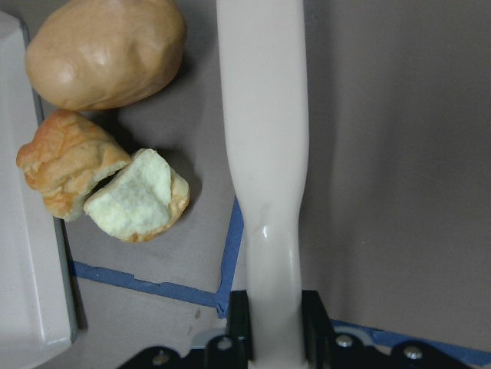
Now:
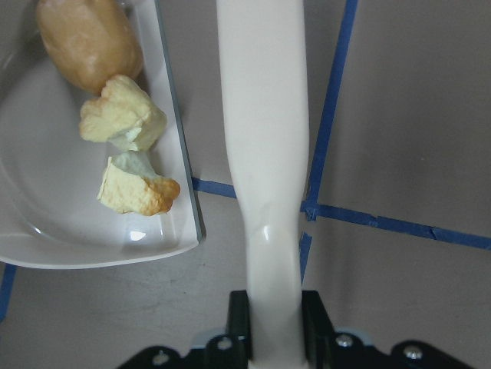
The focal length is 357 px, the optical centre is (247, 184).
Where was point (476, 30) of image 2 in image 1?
[425, 92]
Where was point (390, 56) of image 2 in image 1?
[320, 124]
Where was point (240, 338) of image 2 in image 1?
on the gripper
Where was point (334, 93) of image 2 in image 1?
hidden
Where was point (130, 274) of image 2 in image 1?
out of view
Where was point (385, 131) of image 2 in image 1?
[313, 213]
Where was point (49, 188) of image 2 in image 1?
out of view
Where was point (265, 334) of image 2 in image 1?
moved
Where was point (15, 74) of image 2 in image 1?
out of view
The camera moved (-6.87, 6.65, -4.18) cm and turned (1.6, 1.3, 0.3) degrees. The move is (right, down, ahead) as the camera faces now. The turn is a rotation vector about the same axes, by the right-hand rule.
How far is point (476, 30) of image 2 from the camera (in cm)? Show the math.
In image 1: (425, 92)
Lens distortion: small
With the camera's turn undone = (425, 92) rotated by (-1.6, -1.3, -0.3) degrees = (413, 103)
Shift in y = 103 - 30 = 73 px
Pixels from centre = 103 - 184 = -81 px
Depth = (focal length × move down - pixels from centre × move ahead) / shift = (357 × 6.65 - (-81) × (-4.18)) / 73 = (2374.05 - 338.58) / 73 = 2035.47 / 73 = 27.9 cm
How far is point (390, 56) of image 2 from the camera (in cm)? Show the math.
In image 1: (320, 124)
Lens distortion: small
With the camera's turn undone = (320, 124) rotated by (-1.6, -1.3, -0.3) degrees = (311, 134)
Shift in x = 311 - 390 = -79 px
Pixels from centre = 311 - 247 = 64 px
Depth = (focal length × move right - pixels from centre × move ahead) / shift = (357 × (-6.87) - 64 × (-4.18)) / (-79) = (-2452.59 - (-267.52)) / (-79) = -2185.07 / (-79) = 27.7 cm
